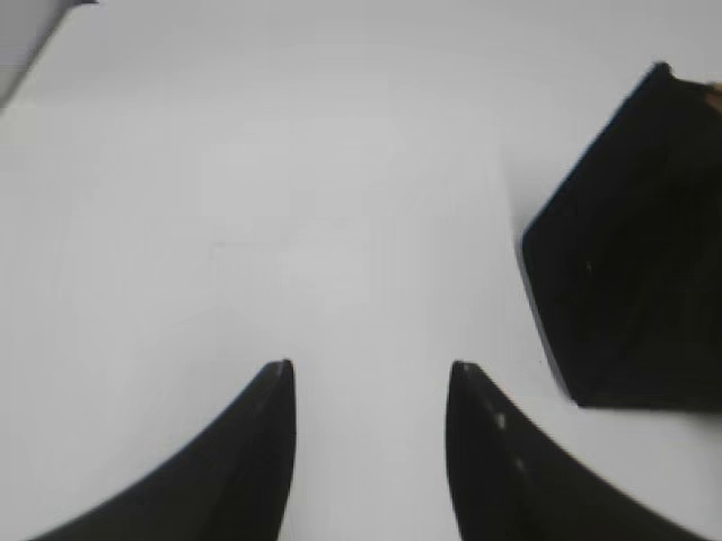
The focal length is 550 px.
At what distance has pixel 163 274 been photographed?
0.360 m

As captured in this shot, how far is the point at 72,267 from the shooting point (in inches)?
14.04

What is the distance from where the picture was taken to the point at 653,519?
6.7cm

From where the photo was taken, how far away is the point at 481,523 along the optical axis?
0.093 metres

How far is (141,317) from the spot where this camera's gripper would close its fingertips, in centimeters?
25.8

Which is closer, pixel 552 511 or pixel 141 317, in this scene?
pixel 552 511

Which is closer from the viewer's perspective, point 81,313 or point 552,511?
point 552,511

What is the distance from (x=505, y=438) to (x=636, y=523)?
0.023 m

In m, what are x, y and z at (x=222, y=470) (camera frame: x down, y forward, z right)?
(0.029, 0.076, -0.019)

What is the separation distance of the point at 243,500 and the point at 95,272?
1.056 feet

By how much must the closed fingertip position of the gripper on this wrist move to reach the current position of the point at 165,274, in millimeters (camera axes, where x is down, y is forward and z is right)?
(-20, 240, -131)

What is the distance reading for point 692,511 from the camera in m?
0.294

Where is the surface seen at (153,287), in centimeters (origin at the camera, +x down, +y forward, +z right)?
(2.1, 35.2, -13.3)

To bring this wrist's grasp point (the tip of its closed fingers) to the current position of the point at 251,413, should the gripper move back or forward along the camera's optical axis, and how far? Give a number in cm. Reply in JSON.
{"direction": "back", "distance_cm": 2.8}

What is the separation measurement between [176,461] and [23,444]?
0.261m

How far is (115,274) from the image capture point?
35.7 cm

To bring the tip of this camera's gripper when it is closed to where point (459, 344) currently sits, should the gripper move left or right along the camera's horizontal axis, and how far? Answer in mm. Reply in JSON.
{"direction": "right", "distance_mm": 58}

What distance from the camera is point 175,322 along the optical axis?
0.338 meters

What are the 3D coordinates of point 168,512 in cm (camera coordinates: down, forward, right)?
(3.0, 6.5, -2.3)

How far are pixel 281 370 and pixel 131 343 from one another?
0.811 ft

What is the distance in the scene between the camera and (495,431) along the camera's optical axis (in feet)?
0.291

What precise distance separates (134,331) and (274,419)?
0.267 m

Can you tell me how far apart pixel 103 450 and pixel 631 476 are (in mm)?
280

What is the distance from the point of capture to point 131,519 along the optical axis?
0.064m

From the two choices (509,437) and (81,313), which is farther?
(81,313)
